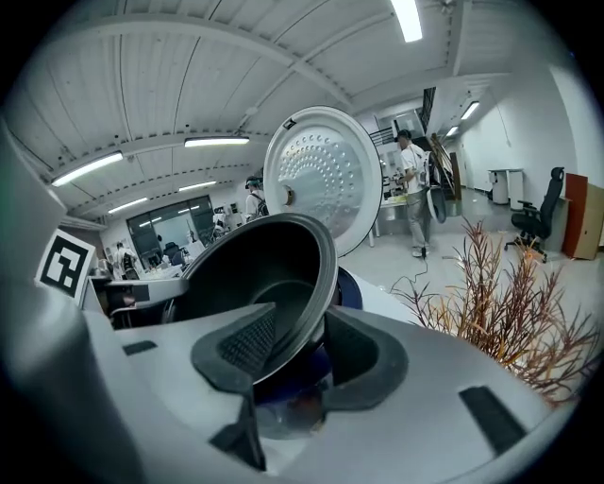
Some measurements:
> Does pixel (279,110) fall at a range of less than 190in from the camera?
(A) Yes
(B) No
A
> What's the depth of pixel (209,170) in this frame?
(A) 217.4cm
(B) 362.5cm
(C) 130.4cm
B
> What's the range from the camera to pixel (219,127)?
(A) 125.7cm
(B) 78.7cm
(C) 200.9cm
C
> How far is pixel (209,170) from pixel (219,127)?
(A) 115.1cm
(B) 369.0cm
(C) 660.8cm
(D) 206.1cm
D
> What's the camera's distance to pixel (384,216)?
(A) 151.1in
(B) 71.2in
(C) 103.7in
C
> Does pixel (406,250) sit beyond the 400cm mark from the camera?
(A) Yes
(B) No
B
